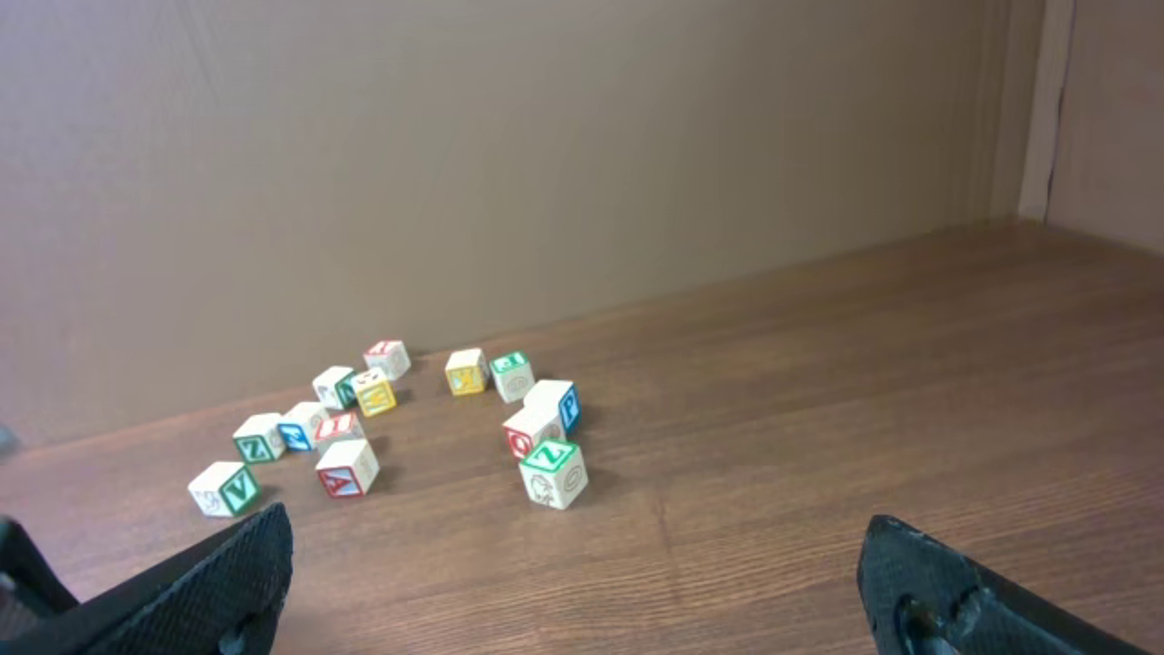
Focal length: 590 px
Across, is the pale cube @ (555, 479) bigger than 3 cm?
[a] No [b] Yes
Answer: [b]
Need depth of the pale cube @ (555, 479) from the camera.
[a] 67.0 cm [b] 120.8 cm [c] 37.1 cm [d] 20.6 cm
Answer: [c]
